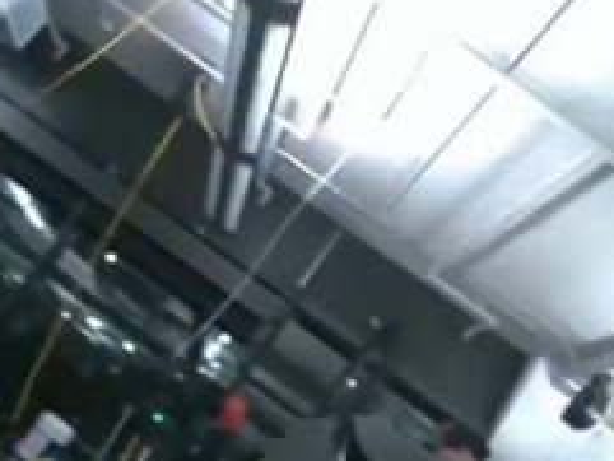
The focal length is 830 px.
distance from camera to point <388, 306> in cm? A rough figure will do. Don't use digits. Five hundred ten centimetres
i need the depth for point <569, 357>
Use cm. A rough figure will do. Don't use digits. Five hundred eight centimetres
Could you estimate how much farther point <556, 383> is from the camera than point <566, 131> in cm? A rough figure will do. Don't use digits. One hundred ninety-five centimetres
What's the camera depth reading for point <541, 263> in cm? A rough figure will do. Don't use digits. Four hundred forty centimetres
